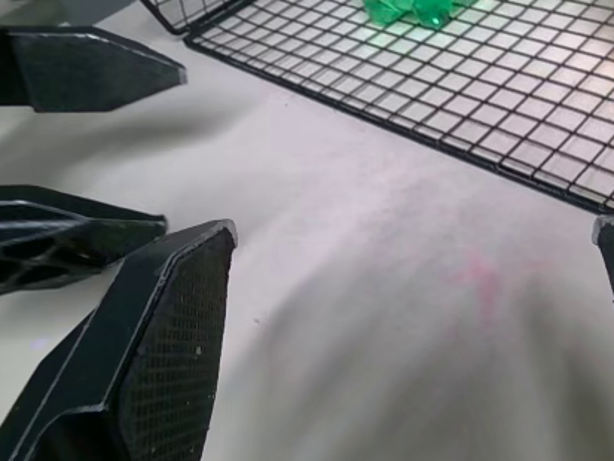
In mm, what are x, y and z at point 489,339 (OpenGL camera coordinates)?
(48, -29, -151)

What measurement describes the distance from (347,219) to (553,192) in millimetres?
67

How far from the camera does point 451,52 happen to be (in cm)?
25.4

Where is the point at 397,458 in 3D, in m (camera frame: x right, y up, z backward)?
(0.021, -0.053, -0.136)

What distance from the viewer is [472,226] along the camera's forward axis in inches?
7.05

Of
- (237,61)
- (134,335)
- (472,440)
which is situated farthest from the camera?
(237,61)

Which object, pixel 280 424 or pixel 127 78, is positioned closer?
pixel 280 424

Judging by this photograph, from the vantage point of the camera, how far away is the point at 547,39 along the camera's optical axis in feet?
0.80

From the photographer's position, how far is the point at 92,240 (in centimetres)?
13.6

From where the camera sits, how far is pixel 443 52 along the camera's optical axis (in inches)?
10.05

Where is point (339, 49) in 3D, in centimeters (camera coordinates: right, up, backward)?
(1.6, 8.5, -27.5)

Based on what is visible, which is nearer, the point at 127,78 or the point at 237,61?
the point at 127,78

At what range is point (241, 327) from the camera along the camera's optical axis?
0.565ft

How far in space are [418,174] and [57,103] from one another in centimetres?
12.4

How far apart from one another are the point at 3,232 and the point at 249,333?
0.07 meters

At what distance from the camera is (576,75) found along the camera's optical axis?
22.2cm

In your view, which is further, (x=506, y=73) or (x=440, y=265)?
(x=506, y=73)

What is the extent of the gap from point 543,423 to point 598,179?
8.8cm

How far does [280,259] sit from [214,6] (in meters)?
0.20

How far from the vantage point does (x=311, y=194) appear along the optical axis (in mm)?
206

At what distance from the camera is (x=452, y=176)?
19.7 centimetres

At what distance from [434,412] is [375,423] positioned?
15mm

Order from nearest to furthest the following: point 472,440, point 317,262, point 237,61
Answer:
point 472,440
point 317,262
point 237,61
